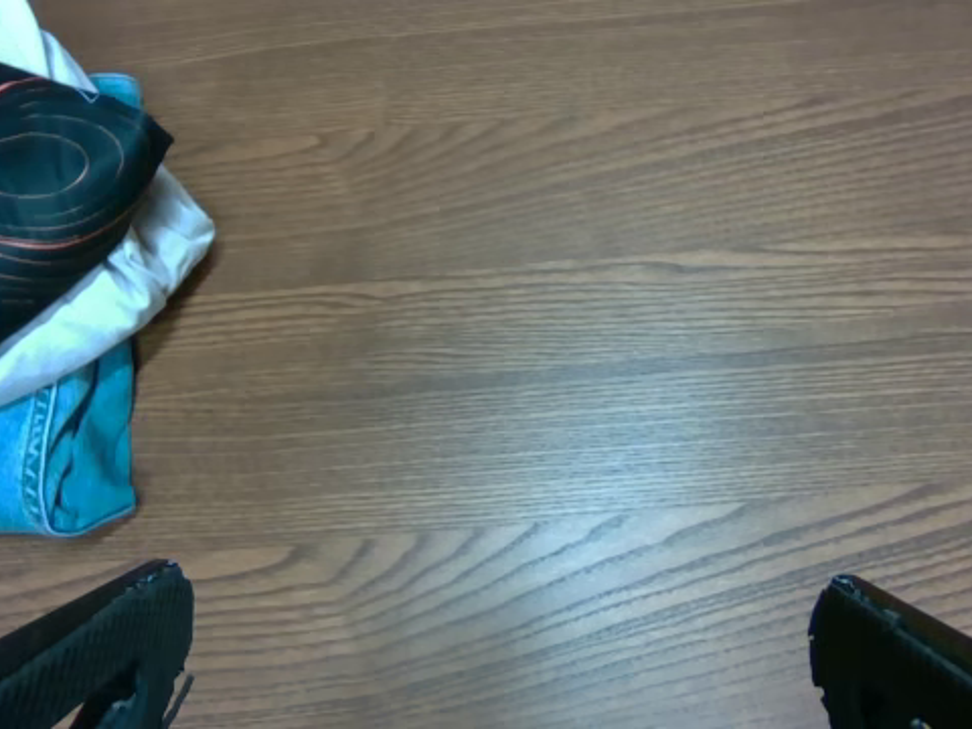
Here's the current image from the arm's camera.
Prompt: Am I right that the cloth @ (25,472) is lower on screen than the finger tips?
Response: Nope.

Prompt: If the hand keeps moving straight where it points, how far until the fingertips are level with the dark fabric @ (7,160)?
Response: About 25.3 cm.

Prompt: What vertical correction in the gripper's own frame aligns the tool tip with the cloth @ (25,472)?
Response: Down 12.5 cm.

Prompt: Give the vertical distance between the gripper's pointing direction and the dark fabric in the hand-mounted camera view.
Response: Up 2.3 cm.

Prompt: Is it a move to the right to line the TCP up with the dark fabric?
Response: Nope.

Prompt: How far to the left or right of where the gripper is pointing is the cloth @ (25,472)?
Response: Left 24.8 cm.

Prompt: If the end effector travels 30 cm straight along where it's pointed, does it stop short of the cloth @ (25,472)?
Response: Nope.

